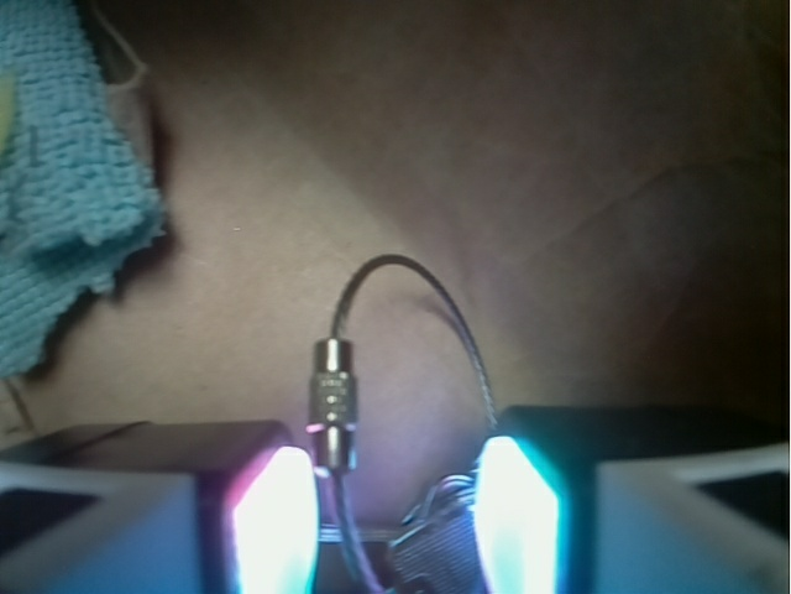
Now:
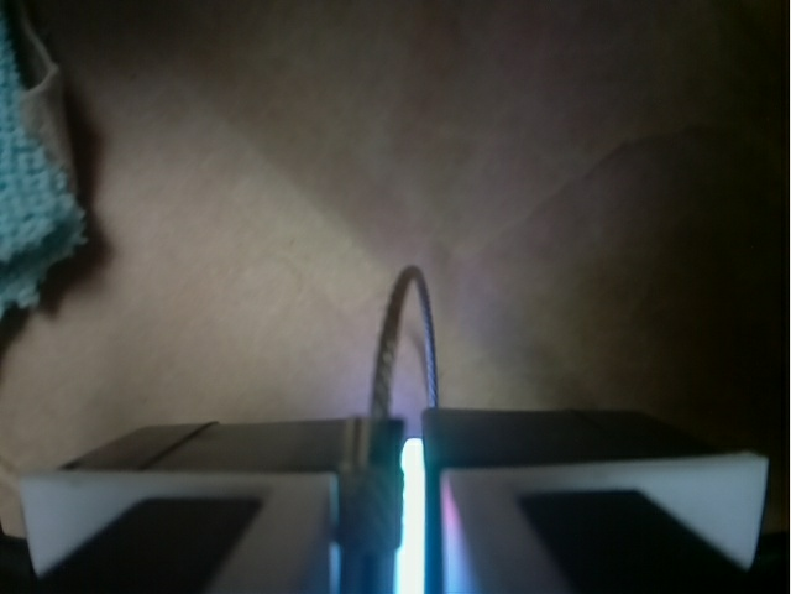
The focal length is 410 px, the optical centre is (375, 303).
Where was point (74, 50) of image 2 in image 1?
[146, 52]
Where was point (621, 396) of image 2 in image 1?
[650, 399]
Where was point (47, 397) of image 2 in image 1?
[110, 380]
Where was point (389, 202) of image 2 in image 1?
[443, 212]
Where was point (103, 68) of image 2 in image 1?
[174, 72]
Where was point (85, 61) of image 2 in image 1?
[157, 64]
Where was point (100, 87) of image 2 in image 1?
[171, 89]
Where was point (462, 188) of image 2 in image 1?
[514, 202]
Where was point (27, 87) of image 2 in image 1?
[108, 81]
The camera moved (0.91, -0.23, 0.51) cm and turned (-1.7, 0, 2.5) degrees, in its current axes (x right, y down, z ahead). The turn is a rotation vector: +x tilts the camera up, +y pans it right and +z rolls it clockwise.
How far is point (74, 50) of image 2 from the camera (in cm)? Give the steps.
Same point in image 1: (146, 52)
Lens distortion: too large to triangulate
Depth by eye ≈ 7.1 cm
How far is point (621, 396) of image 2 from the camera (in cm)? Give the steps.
Same point in image 1: (650, 399)
Lens distortion: too large to triangulate
Depth by eye ≈ 6.4 cm
